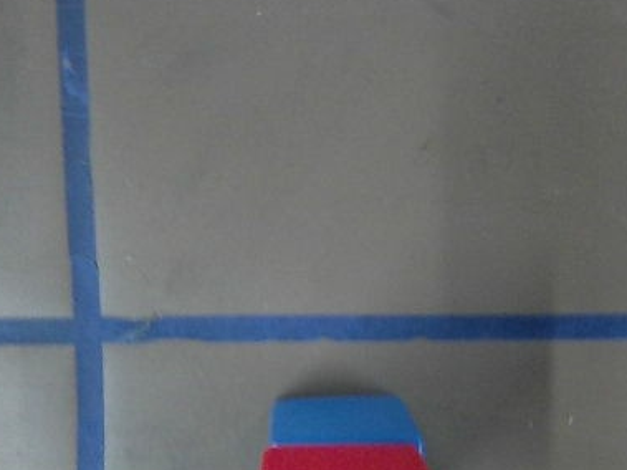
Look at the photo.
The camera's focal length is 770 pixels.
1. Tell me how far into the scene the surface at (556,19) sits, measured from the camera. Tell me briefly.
Looks like 27.5 cm.
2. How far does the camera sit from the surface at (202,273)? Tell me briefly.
27.8 cm.
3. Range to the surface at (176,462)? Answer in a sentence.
That's 28.3 cm.
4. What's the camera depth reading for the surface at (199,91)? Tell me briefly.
Approximately 27.4 cm.
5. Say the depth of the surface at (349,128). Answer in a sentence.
It's roughly 27.6 cm from the lens.
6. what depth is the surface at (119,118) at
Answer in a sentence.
Its depth is about 27.4 cm.
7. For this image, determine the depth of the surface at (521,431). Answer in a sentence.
I'd say 28.6 cm.
